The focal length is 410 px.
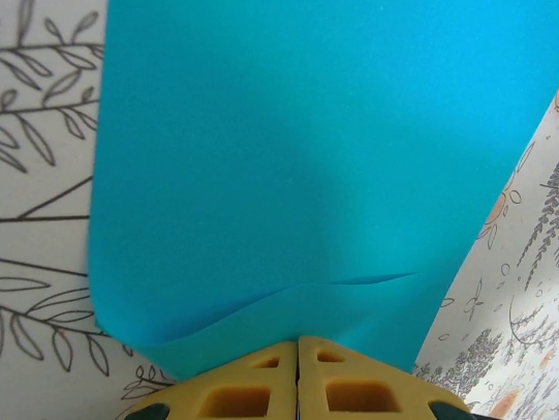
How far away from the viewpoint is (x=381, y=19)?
0.225 feet

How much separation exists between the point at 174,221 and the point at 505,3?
84 mm

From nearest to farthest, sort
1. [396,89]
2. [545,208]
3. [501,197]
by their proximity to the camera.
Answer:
[396,89] → [501,197] → [545,208]

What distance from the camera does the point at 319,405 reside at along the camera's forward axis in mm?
63

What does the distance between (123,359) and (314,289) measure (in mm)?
40

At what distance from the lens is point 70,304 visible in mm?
58

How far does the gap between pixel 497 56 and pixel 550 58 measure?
0.03 m

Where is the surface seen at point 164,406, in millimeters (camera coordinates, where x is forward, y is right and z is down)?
(64, -18, 31)

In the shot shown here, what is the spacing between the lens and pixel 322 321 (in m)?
0.09

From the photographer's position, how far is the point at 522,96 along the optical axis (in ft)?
0.35

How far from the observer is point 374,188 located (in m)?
0.09

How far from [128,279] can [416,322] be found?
0.09 meters

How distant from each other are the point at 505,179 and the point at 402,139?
55 millimetres

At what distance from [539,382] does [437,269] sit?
24.8 cm

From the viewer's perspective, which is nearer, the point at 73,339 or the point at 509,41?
the point at 73,339

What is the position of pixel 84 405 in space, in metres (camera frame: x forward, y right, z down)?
(0.067, -0.032, 0.032)

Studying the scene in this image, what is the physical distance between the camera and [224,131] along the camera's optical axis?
0.06m

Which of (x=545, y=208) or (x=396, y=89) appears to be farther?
(x=545, y=208)

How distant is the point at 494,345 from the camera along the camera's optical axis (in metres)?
0.18

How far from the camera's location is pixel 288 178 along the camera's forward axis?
0.07 meters

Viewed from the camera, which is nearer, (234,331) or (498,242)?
(234,331)

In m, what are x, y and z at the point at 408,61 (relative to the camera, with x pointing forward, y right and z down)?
(0.076, 0.025, -0.028)

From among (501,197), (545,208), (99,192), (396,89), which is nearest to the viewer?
(99,192)
